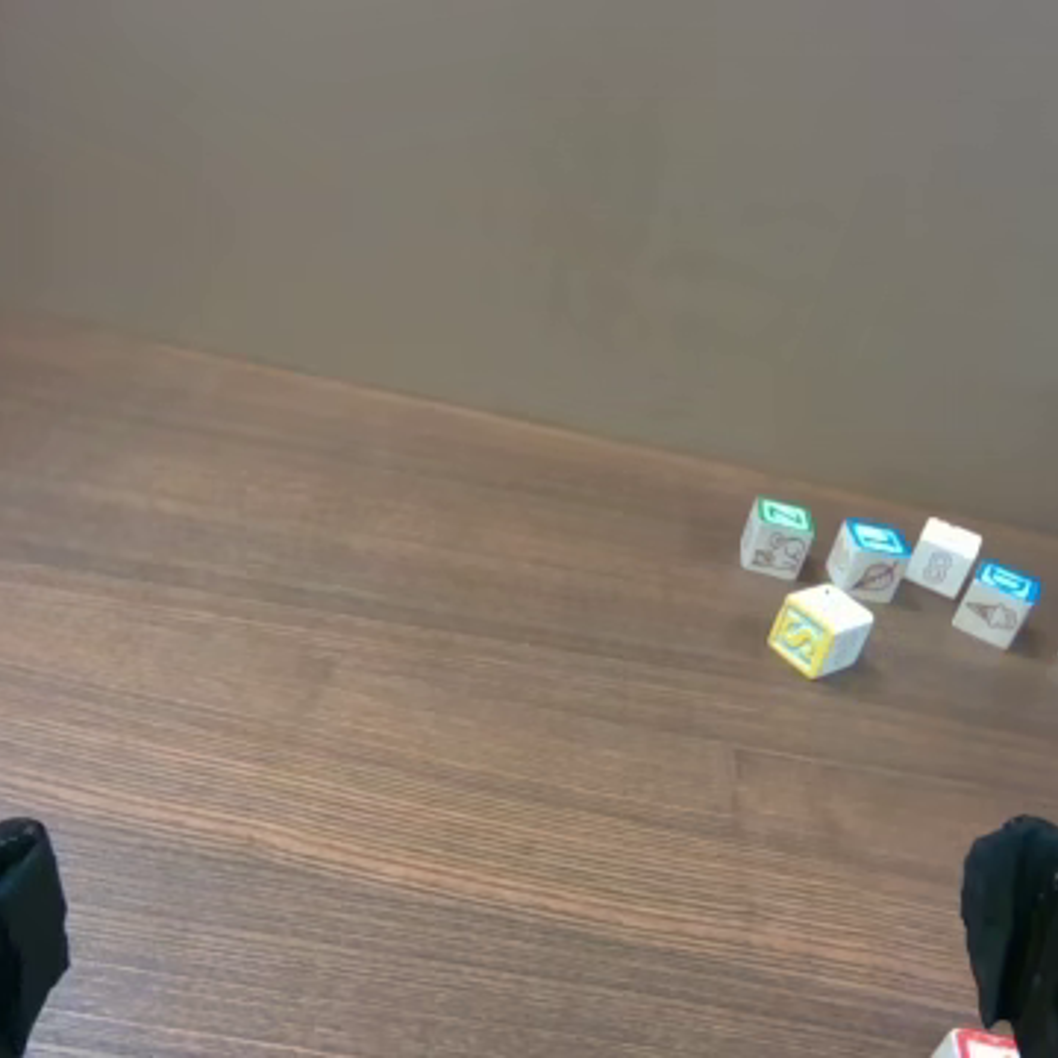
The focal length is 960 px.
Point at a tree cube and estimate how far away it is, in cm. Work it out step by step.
Pixel: (818, 633)
Edges: (796, 665), (847, 593)
Span in pixels = sqrt((847 - 796)^2 + (665 - 593)^2) = 88 px
Real span: about 4.0 cm
Depth = focal length * real span / span in pixels = 960 * 4.0 / 88 = 43.6 cm
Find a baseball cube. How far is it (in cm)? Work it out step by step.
Pixel: (1003, 592)
Edges: (981, 636), (1014, 570)
Span in pixels = sqrt((1014 - 981)^2 + (636 - 570)^2) = 74 px
Real span: about 3.8 cm
Depth = focal length * real span / span in pixels = 960 * 3.8 / 74 = 49.3 cm
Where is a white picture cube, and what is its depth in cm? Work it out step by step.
Pixel: (780, 527)
Edges: (767, 574), (788, 504)
Span in pixels = sqrt((788 - 767)^2 + (574 - 504)^2) = 73 px
Real span: about 3.9 cm
Depth = focal length * real span / span in pixels = 960 * 3.9 / 73 = 51.3 cm
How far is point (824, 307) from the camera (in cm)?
57.6
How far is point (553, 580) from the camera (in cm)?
46.4
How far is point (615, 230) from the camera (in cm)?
56.5
